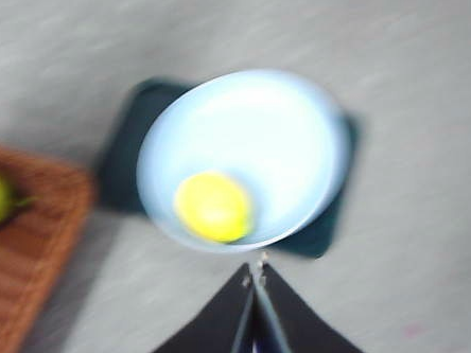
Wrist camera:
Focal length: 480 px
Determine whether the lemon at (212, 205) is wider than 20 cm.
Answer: No.
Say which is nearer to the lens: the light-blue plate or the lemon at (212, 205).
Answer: The lemon.
